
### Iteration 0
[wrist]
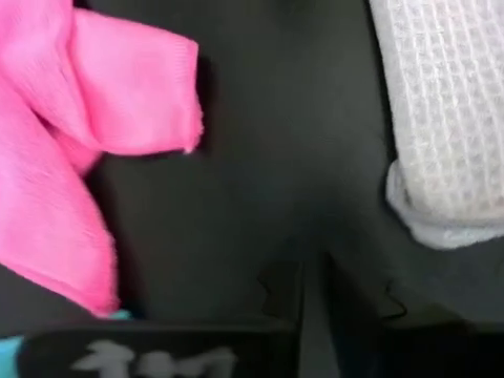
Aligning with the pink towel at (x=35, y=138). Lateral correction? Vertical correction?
Move 13.7 centimetres left and 2.0 centimetres up.

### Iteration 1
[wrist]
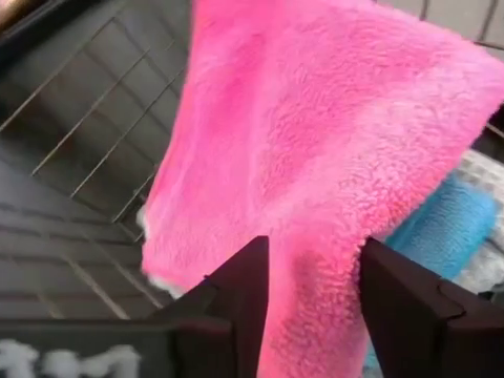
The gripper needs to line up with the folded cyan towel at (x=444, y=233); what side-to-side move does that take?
My estimate is 5.4 centimetres right.

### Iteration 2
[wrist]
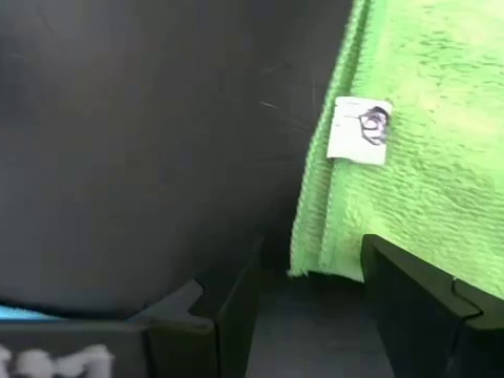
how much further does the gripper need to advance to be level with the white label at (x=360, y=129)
About 2.5 centimetres.
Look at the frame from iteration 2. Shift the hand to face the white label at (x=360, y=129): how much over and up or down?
Move the gripper 1.9 centimetres right and 3.3 centimetres up.

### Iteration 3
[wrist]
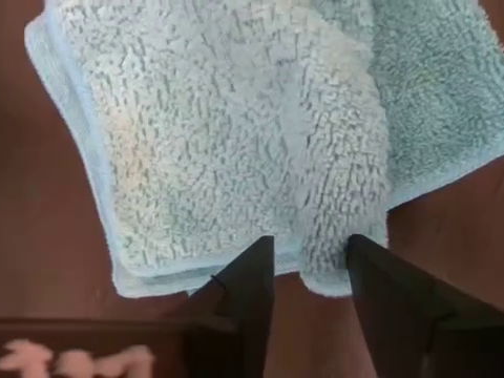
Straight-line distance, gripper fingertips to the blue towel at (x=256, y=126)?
About 5.5 centimetres straight-line.
